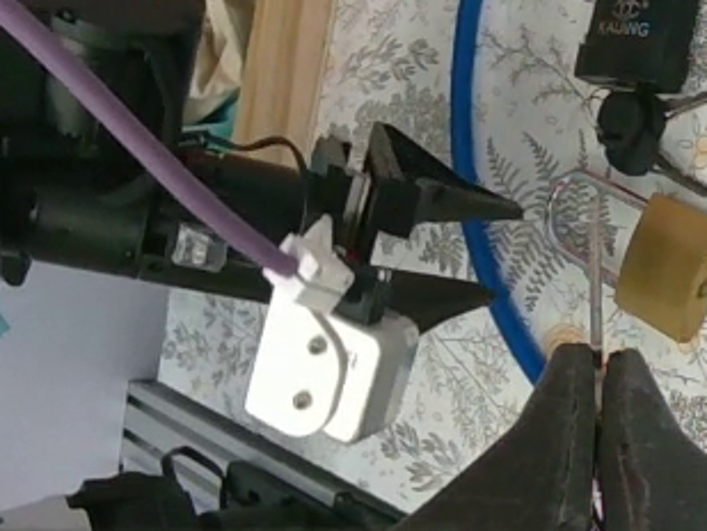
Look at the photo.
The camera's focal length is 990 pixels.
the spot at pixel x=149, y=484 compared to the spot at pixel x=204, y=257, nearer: The spot at pixel x=204, y=257
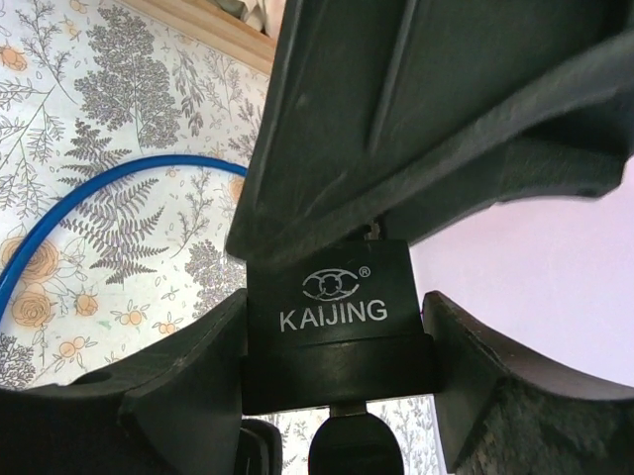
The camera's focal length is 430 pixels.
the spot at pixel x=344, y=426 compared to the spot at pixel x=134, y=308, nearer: The spot at pixel x=344, y=426
